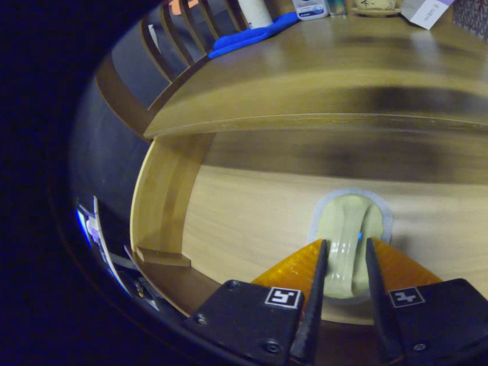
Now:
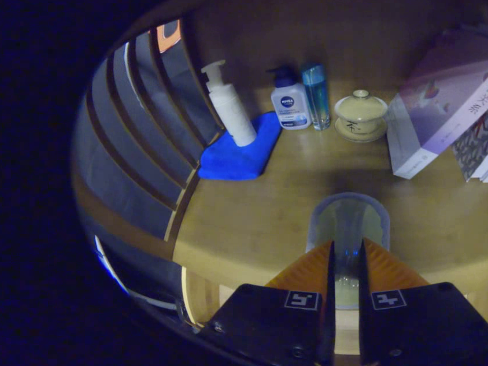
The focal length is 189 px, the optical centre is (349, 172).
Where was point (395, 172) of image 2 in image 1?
[410, 20]
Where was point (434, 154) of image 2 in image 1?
[445, 5]
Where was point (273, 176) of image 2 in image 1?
[283, 37]
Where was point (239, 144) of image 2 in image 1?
[254, 27]
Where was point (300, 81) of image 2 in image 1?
out of view
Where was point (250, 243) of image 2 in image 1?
[236, 76]
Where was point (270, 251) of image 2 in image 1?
[255, 74]
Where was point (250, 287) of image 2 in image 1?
on the gripper
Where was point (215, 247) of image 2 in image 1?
[196, 96]
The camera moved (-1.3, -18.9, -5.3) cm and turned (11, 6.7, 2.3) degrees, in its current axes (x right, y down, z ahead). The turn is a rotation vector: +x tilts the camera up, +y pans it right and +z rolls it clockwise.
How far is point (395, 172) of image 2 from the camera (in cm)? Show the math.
Match in image 1: (410, 20)
Lens distortion: too large to triangulate
Depth ≈ 25.3 cm
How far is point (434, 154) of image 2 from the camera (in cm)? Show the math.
Match in image 1: (445, 5)
Lens distortion: too large to triangulate
Depth ≈ 21.6 cm
